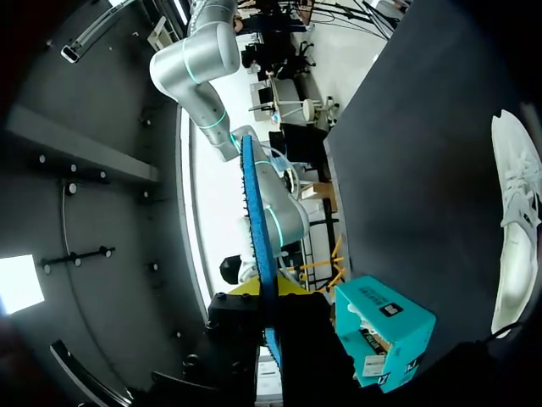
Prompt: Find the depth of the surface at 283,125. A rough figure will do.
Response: 1.78 m.

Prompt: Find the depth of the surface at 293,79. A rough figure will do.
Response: 3.08 m.

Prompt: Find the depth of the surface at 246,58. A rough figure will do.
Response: 2.25 m.

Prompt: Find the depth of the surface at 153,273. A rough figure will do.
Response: 2.54 m.

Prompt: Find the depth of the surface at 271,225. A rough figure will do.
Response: 0.38 m.

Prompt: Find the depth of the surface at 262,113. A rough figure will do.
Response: 3.14 m.

